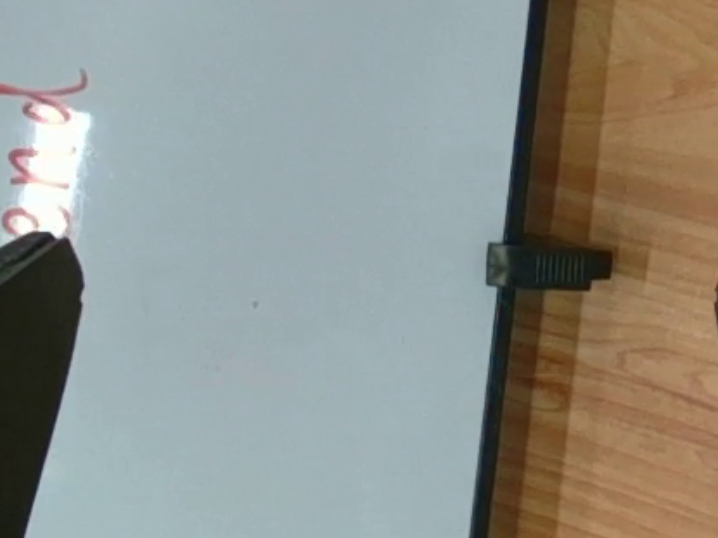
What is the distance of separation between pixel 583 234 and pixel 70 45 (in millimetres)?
174

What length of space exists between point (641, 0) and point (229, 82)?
13.2cm

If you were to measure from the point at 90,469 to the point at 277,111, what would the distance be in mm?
126

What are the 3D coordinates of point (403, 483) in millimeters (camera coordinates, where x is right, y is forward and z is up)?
(14, 353, -65)

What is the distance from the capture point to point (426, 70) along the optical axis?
1.121 feet

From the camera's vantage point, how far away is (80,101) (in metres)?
0.350

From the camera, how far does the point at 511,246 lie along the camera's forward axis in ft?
1.104

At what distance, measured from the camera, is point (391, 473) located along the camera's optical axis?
0.353 m

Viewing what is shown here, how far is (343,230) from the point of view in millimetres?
348

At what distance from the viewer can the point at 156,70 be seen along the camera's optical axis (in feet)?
1.141

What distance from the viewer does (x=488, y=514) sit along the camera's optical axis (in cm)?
35.2

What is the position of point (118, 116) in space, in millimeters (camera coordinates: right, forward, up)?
(-75, 350, 48)

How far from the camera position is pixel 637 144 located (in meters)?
0.344

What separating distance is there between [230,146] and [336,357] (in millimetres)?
73

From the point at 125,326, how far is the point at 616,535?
0.540 ft

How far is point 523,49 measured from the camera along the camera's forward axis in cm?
33.8

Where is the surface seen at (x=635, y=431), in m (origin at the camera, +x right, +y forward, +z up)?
(0.085, 0.345, -0.049)

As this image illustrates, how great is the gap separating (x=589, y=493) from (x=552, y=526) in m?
0.018

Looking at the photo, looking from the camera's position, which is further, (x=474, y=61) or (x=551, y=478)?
(x=551, y=478)
